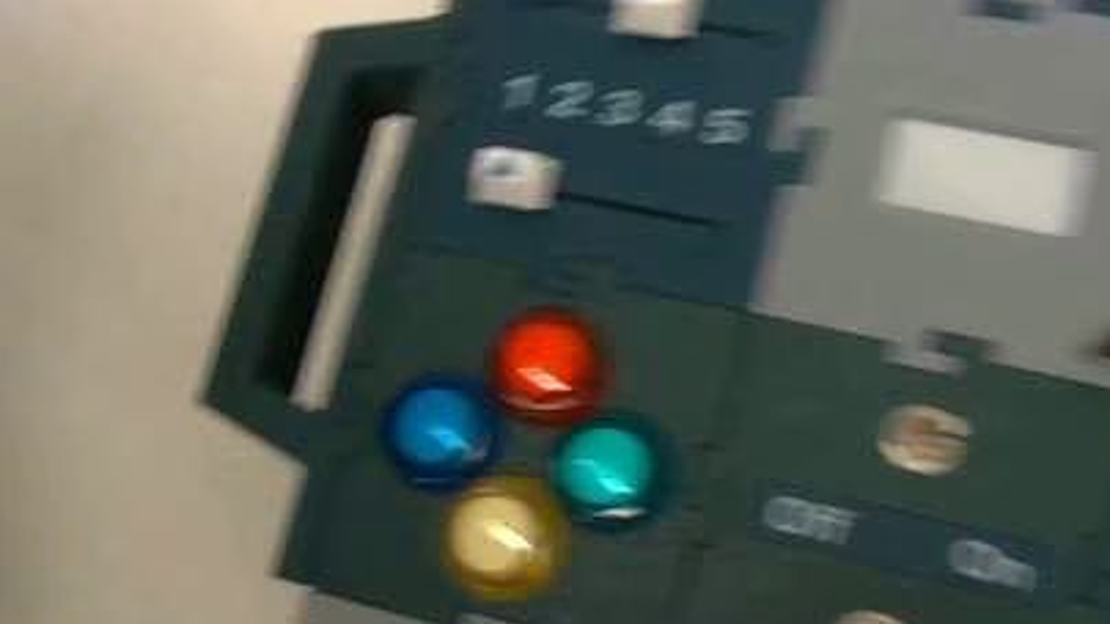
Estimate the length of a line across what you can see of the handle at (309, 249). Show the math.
Real size ≈ 12.4 cm
Opposite edges: (251, 430), (383, 25)
Size in the image = √((383 − 251)² + (430 − 25)²) = 426 px
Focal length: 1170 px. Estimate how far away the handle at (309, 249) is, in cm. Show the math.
Distance from the camera = focal length × real size ÷ size in the image = 1170 × 12.4 ÷ 426 = 34.1 cm
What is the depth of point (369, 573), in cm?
31.3
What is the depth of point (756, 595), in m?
0.297
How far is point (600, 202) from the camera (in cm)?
32.1
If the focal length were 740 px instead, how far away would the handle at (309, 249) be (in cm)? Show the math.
Distance from the camera = focal length × real size ÷ size in the image = 740 × 12.4 ÷ 426 = 21.5 cm
